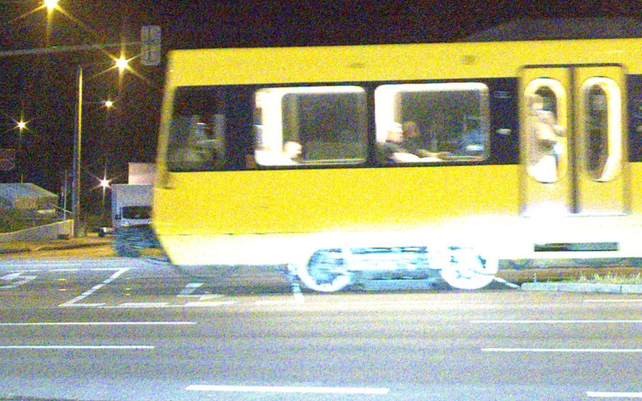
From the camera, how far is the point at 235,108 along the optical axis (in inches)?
1122

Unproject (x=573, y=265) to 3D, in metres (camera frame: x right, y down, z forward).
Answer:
(3.55, 0.90, 28.78)

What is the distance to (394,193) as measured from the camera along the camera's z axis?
28.2 m

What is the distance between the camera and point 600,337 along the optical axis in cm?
2074

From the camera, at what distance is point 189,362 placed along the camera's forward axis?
17980 millimetres

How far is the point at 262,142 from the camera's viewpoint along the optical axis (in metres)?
31.0

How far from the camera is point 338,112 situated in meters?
28.5

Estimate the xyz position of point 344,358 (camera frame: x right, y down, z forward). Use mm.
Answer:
(209, 1421, 18539)

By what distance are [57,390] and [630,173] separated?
45.2 feet

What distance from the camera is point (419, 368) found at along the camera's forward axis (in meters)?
17.6

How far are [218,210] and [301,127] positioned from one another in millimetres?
1620

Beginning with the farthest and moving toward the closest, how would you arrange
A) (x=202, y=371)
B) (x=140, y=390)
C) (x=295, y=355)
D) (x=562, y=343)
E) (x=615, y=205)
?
(x=615, y=205)
(x=562, y=343)
(x=295, y=355)
(x=202, y=371)
(x=140, y=390)

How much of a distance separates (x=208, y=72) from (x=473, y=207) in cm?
411

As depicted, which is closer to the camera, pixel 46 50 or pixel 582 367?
pixel 582 367

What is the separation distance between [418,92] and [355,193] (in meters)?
1.64

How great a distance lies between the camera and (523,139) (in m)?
29.5

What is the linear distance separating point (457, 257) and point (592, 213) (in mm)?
1976

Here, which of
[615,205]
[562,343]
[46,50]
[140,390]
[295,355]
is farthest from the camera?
[46,50]

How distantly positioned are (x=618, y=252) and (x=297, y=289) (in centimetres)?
454

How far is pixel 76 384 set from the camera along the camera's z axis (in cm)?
1623

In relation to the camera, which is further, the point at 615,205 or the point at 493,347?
the point at 615,205

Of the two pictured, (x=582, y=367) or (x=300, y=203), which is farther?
(x=300, y=203)

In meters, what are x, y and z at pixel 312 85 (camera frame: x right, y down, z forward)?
(-0.12, -1.57, 28.39)
